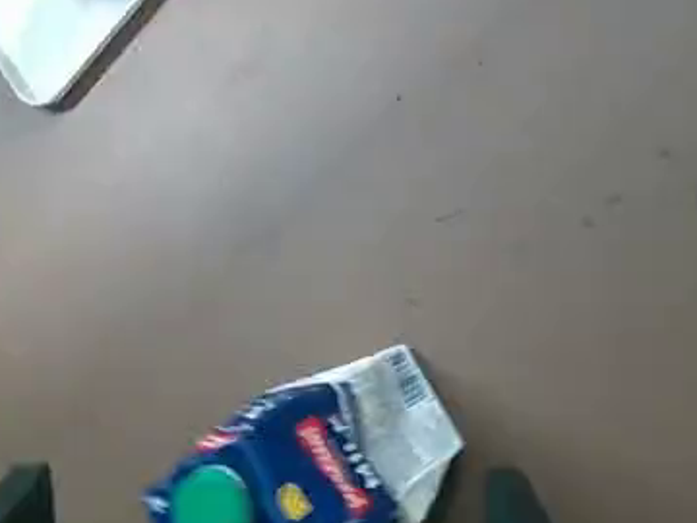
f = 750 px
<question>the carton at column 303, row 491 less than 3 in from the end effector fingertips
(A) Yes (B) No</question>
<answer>(B)</answer>
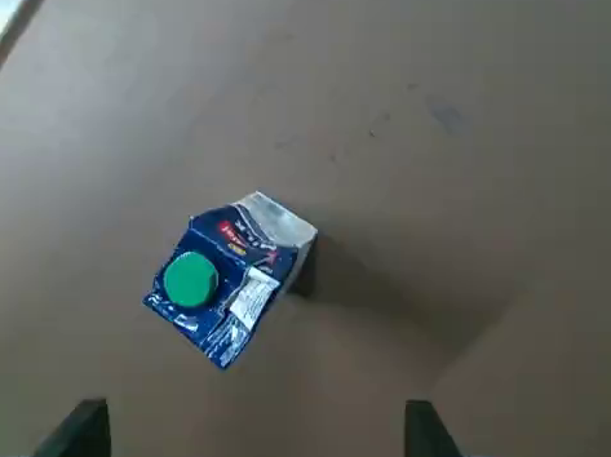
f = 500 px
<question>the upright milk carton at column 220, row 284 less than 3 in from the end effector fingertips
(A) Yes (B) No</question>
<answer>(B)</answer>
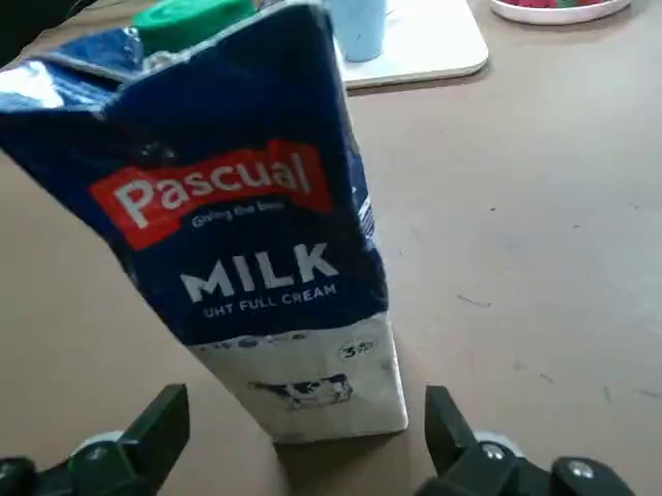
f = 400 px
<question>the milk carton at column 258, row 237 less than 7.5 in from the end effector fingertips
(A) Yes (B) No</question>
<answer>(A)</answer>
